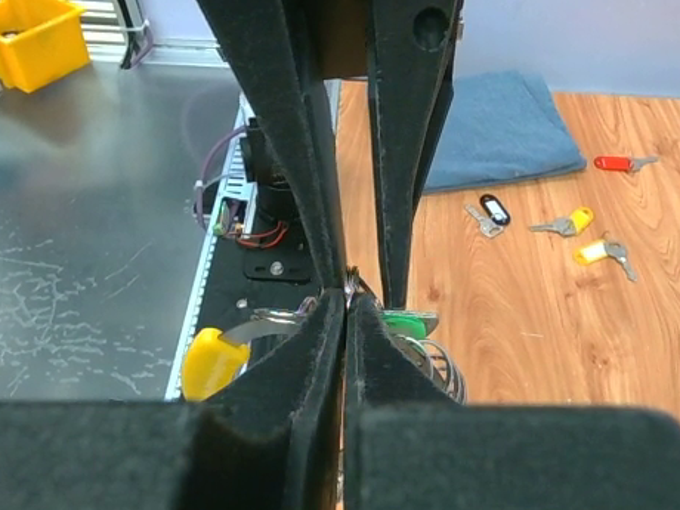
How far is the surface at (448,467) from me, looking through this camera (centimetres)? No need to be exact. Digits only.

3

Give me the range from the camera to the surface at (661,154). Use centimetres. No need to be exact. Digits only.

72

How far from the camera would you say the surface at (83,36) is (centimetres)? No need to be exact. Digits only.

78

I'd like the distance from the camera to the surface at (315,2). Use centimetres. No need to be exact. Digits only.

14

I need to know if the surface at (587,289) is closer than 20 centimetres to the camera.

no

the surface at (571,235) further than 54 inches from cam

no

